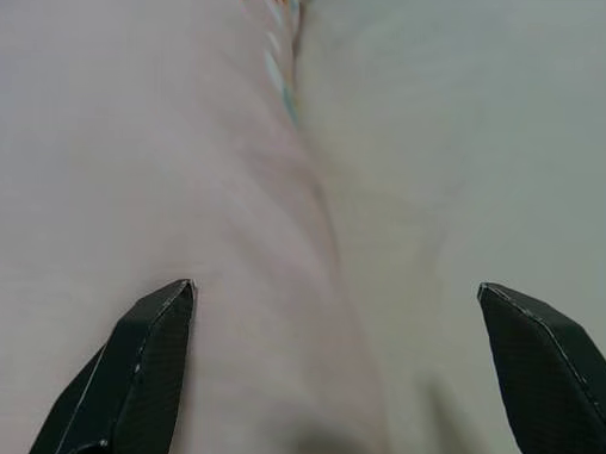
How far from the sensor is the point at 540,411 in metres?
0.085

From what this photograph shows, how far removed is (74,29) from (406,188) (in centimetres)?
16.3

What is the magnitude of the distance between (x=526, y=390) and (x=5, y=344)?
105 millimetres

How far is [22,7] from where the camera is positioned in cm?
16.4

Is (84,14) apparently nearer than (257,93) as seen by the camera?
Yes

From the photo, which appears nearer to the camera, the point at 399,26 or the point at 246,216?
the point at 246,216

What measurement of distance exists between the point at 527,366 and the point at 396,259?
0.127 metres

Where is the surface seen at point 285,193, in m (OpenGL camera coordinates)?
(-0.006, 0.012, -0.174)

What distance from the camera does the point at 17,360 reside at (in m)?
0.100

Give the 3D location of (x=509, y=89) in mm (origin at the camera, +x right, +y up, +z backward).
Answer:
(124, 82, -293)

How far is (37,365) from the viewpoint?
10.0cm

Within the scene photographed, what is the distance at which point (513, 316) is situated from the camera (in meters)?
0.096

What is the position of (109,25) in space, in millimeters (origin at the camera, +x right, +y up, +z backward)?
(-66, 69, -166)

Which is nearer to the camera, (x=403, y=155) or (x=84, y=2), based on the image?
(x=84, y=2)

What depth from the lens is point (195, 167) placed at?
0.461 ft

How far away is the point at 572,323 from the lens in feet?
0.285

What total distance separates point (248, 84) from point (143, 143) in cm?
9.0

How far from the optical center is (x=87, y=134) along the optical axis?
131mm

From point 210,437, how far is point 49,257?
54mm

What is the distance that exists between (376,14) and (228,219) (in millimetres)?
360

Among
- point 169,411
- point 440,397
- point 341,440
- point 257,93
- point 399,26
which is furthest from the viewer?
point 399,26

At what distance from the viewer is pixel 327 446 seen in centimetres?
11.5

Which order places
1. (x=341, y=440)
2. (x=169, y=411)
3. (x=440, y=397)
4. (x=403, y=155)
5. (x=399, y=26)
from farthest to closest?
(x=399, y=26)
(x=403, y=155)
(x=440, y=397)
(x=341, y=440)
(x=169, y=411)
